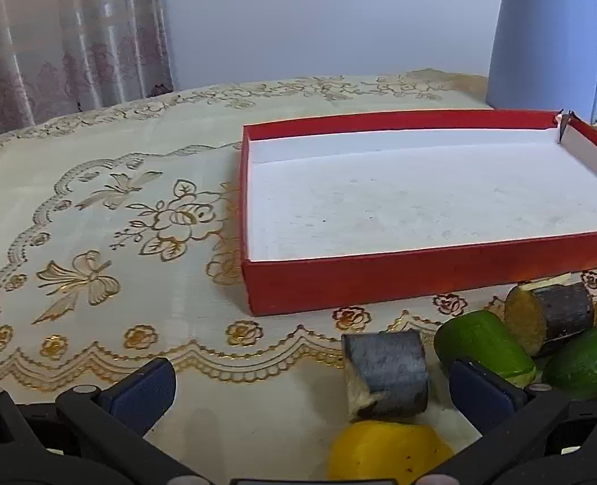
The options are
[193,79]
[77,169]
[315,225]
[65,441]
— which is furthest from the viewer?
[193,79]

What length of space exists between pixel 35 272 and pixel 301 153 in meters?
0.23

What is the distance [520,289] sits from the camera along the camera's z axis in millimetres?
174

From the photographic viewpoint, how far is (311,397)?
6.71 inches

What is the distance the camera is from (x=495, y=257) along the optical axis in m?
0.20

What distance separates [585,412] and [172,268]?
0.726 feet

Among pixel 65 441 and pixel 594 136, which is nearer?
pixel 65 441

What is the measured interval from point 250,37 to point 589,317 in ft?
3.89

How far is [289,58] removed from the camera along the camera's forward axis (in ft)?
3.71

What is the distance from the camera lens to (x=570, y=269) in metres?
0.22

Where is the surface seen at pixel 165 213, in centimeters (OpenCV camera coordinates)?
(-9.7, -2.1, 30.0)

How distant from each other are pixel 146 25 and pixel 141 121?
88.8cm

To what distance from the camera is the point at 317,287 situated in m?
0.20

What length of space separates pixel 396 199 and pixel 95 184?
260mm

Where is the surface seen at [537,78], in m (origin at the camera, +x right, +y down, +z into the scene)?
(0.278, -0.197, 0.418)

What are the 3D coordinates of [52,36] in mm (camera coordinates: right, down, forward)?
(-596, -503, 813)

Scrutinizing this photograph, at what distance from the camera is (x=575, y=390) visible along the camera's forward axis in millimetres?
140

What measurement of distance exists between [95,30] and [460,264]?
1.18 metres

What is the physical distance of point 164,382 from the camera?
4.81 inches

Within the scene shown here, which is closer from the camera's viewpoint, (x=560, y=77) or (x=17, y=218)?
(x=17, y=218)

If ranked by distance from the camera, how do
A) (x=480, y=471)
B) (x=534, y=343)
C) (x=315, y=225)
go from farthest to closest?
1. (x=315, y=225)
2. (x=534, y=343)
3. (x=480, y=471)

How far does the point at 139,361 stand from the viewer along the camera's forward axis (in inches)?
7.34

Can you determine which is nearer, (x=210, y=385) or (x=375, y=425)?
(x=375, y=425)
